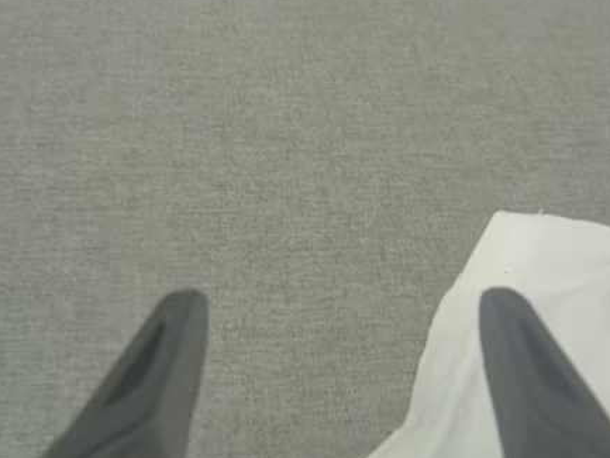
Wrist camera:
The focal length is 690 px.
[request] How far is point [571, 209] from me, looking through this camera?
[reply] It's roughly 241 mm from the lens.
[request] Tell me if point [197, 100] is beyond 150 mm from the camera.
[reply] Yes.
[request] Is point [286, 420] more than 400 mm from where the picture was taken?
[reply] No.
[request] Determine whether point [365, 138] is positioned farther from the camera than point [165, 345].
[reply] Yes.
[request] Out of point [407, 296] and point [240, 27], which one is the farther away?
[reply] That would be point [240, 27].
